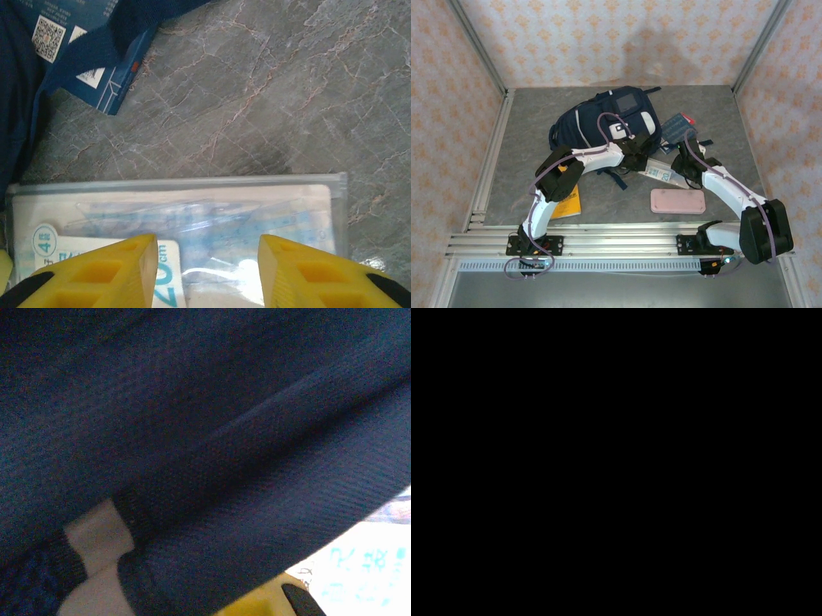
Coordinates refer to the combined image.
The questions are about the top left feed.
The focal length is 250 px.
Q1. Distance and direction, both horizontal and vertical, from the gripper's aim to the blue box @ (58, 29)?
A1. 9.9 cm left; 7.4 cm up

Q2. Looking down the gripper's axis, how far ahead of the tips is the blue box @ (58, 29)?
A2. 11.5 cm

